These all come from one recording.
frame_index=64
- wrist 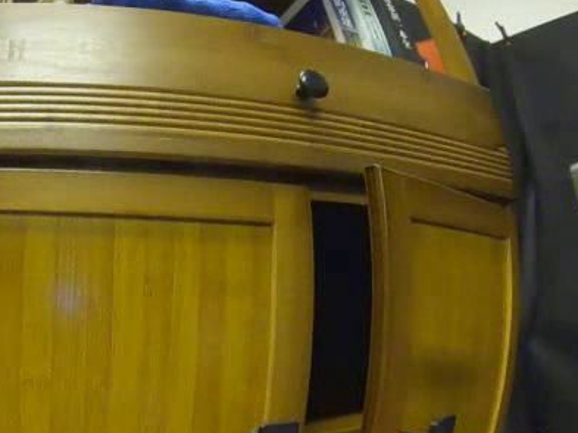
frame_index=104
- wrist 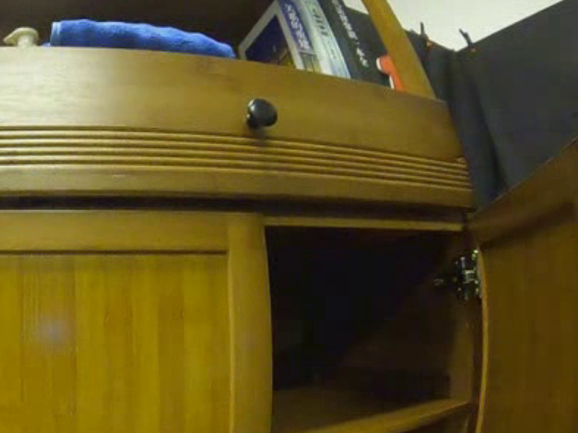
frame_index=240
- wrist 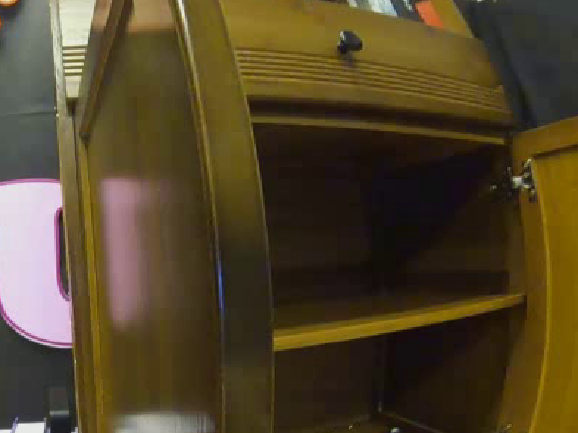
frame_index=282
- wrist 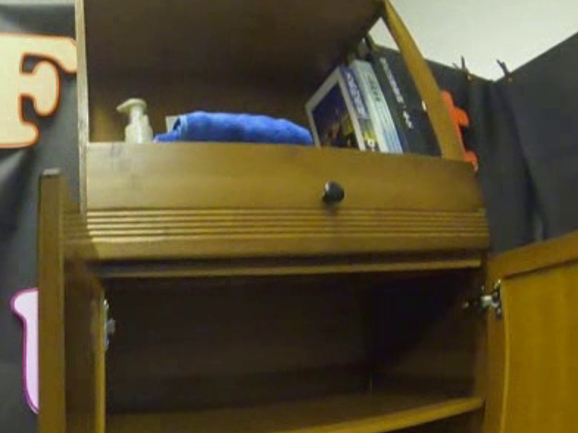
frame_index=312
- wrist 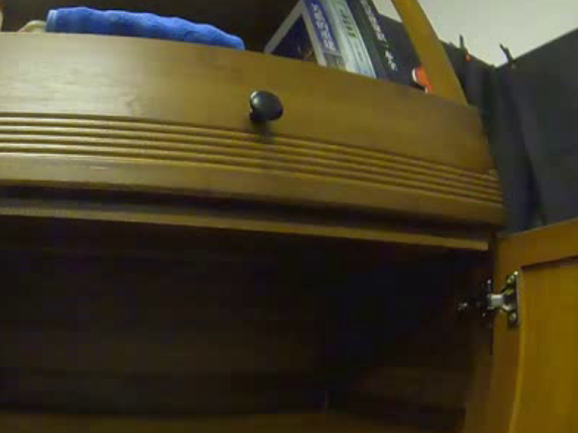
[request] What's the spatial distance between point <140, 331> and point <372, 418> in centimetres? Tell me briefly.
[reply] The distance of point <140, 331> from point <372, 418> is about 33.7 centimetres.
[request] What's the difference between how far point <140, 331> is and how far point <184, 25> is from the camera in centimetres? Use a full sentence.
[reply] Point <140, 331> sits deeper in the scene than point <184, 25>, by 18.1 centimetres.
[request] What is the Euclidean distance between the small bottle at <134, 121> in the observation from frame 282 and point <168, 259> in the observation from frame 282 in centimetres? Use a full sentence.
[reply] In the real scene, the small bottle at <134, 121> in the observation from frame 282 and point <168, 259> in the observation from frame 282 are separated by 38.4 centimetres, point to point.
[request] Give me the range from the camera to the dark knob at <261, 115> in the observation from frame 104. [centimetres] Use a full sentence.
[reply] The dark knob at <261, 115> in the observation from frame 104 lies at roughly 36.9 centimetres from the camera.
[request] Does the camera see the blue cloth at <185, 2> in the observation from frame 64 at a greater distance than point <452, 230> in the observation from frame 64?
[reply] yes
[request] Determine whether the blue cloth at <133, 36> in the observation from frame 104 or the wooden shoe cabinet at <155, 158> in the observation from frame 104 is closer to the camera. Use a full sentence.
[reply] The nearer to the camera, of the blue cloth at <133, 36> in the observation from frame 104 and the wooden shoe cabinet at <155, 158> in the observation from frame 104, is the wooden shoe cabinet.
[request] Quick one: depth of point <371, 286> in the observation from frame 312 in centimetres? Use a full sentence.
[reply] Point <371, 286> in the observation from frame 312 sits 63.5 centimetres from the camera.
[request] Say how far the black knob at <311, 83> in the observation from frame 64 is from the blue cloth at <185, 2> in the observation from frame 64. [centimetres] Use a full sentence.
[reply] The Euclidean distance from the black knob at <311, 83> in the observation from frame 64 to the blue cloth at <185, 2> in the observation from frame 64 measures 13.7 centimetres.
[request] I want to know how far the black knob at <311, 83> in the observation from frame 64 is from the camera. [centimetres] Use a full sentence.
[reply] The camera is separated from the black knob at <311, 83> in the observation from frame 64 by 36.0 centimetres.
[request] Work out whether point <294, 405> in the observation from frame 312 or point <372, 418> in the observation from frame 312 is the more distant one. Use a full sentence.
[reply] Measured from the camera, the farther of point <294, 405> in the observation from frame 312 and point <372, 418> in the observation from frame 312 is point <294, 405> in the observation from frame 312.
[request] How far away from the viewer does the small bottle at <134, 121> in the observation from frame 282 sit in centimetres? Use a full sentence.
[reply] Relative to the camera, the small bottle at <134, 121> in the observation from frame 282 sits at a depth of 73.8 centimetres.
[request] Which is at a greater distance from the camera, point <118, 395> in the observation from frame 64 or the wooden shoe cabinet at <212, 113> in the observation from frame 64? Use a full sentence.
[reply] Between point <118, 395> in the observation from frame 64 and the wooden shoe cabinet at <212, 113> in the observation from frame 64, the more distant from the lens is the wooden shoe cabinet at <212, 113> in the observation from frame 64.
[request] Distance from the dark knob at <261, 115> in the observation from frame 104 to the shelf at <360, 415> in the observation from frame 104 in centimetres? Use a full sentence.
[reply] In the real scene, the shelf at <360, 415> in the observation from frame 104 and the dark knob at <261, 115> in the observation from frame 104 are separated by 35.3 centimetres, point to point.
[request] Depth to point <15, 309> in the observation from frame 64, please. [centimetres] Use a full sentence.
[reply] Point <15, 309> in the observation from frame 64 has a depth from the camera of 24.2 centimetres.
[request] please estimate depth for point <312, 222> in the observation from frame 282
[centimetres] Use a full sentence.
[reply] The distance from the camera to point <312, 222> in the observation from frame 282 is 53.3 centimetres.
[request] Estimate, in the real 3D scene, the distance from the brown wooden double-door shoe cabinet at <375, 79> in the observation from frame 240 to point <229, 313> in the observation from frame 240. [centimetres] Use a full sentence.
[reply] Measured in 3D, the distance from the brown wooden double-door shoe cabinet at <375, 79> in the observation from frame 240 to point <229, 313> in the observation from frame 240 is 41.1 centimetres.
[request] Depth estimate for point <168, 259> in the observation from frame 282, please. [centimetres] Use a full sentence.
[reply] From the lens, point <168, 259> in the observation from frame 282 is about 45.8 centimetres away.
